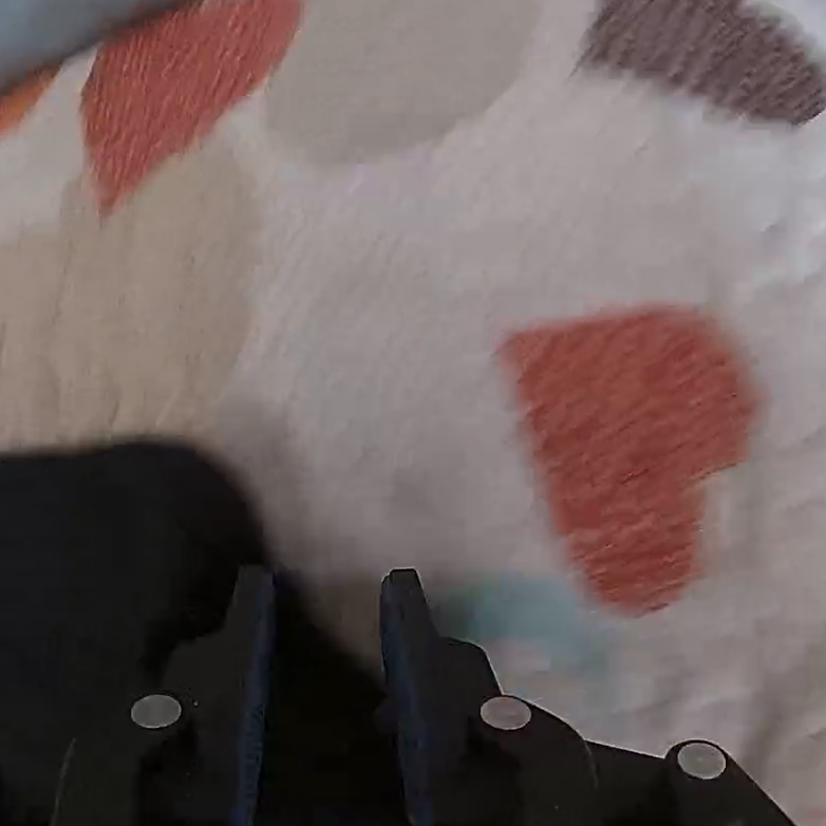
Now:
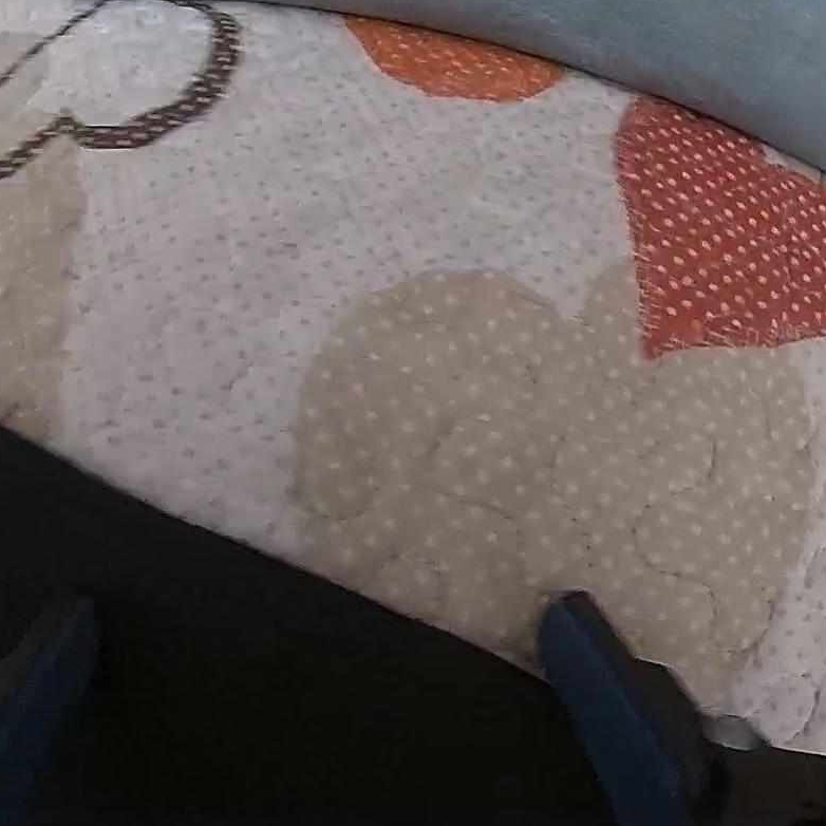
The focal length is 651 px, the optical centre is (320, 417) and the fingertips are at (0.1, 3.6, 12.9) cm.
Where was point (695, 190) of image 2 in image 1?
[140, 76]
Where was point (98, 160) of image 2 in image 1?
out of view
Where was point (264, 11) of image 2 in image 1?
out of view
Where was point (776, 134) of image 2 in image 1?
out of view
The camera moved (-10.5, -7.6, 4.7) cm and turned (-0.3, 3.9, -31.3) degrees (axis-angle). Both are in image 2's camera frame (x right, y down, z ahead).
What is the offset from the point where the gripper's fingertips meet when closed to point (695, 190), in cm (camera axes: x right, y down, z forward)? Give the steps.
Match in image 1: (140, 76)
Lens distortion: too large to triangulate
Depth ≈ 14.5 cm
Right of the camera ≈ 10.0 cm
Down from the camera ≈ -6.1 cm
Offset = (right, down, depth) - fingertips = (10.0, -6.1, 14.5) - (0.1, 3.6, 12.9) = (9.9, -9.7, 1.6) cm
Between the fingers? no
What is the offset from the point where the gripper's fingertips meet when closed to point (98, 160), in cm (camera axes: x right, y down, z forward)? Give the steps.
Match in image 1: out of view, so can't triangulate
Depth ≈ 16.6 cm
Right of the camera ≈ -6.3 cm
Down from the camera ≈ -7.3 cm
Offset = (right, down, depth) - fingertips = (-6.3, -7.3, 16.6) - (0.1, 3.6, 12.9) = (-6.4, -10.9, 3.7) cm
Between the fingers? no
